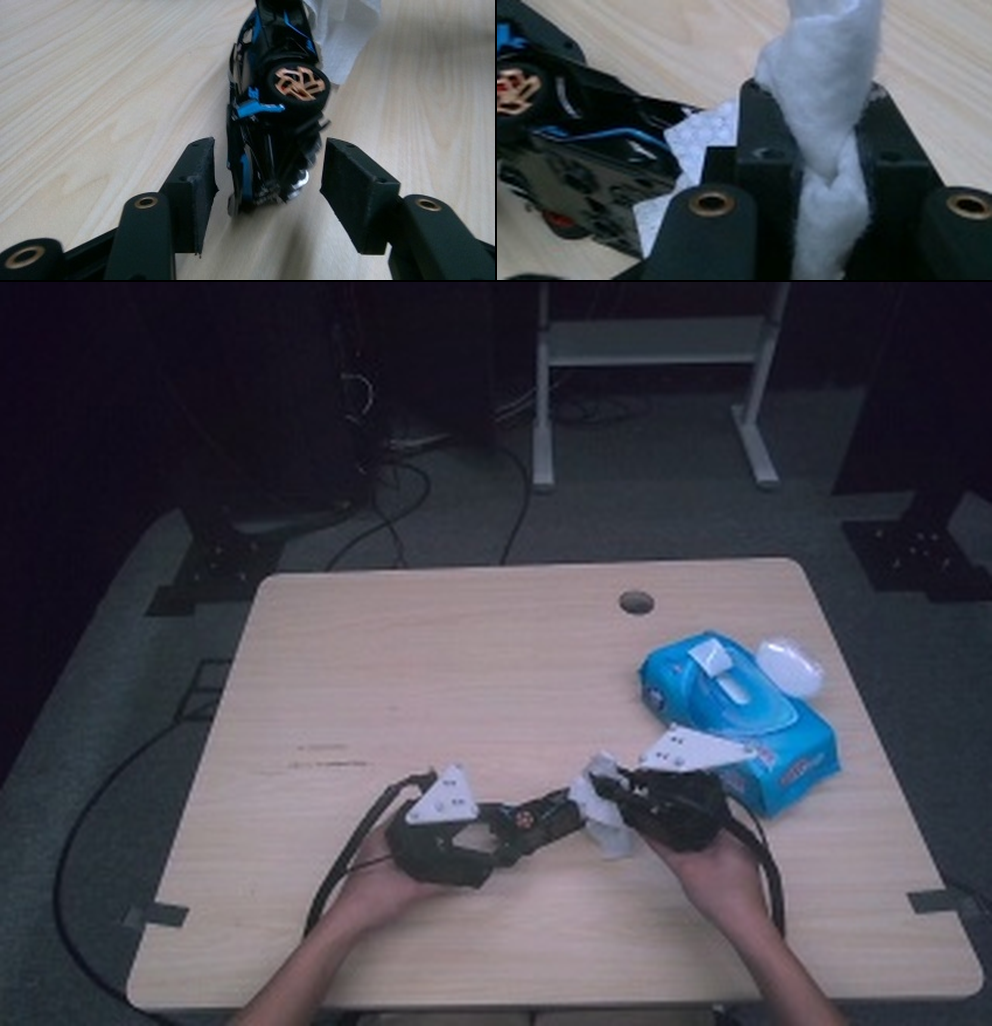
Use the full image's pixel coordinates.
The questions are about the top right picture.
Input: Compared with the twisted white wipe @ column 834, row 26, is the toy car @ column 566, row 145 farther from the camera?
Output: yes
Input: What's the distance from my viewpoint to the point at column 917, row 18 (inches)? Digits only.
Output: 9.7
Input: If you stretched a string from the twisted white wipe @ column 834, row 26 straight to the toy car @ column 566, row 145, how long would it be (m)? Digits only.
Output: 0.086
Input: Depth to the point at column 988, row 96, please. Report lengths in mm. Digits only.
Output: 217
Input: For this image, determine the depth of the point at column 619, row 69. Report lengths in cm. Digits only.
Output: 23.5
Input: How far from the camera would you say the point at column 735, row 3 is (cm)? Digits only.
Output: 25.7
